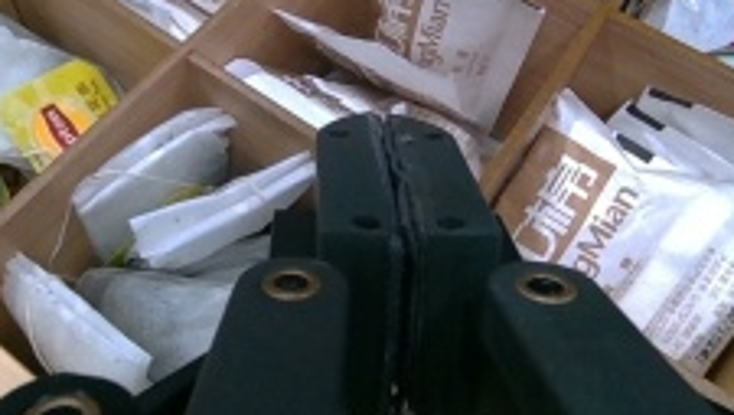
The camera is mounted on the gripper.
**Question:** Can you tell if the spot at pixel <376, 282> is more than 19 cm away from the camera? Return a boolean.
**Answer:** false

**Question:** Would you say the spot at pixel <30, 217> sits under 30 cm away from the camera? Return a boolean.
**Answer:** true

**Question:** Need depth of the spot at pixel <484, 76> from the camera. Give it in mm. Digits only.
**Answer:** 186

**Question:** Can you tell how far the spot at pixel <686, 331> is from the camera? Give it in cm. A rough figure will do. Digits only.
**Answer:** 17

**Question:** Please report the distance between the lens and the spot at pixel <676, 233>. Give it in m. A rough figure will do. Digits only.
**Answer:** 0.17

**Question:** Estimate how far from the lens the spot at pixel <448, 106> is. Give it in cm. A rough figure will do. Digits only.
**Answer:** 17

